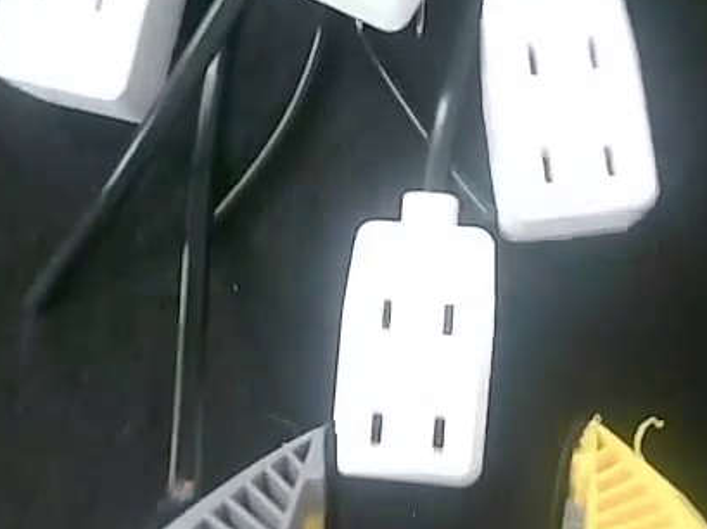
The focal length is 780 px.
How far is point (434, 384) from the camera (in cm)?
14.9
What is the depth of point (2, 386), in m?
0.171
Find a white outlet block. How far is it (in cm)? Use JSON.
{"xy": [90, 6], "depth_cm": 15.2}
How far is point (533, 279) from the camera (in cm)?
16.8
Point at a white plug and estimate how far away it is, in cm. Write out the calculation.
Position in the image: (420, 289)
Endpoints: (404, 481), (429, 192)
Apparent size = sqrt((429 - 404)^2 + (481 - 192)^2) = 290 px
Physical size ≈ 5.7 cm
Distance = focal length * physical size / apparent size = 780 * 5.7 / 290 = 15.3 cm
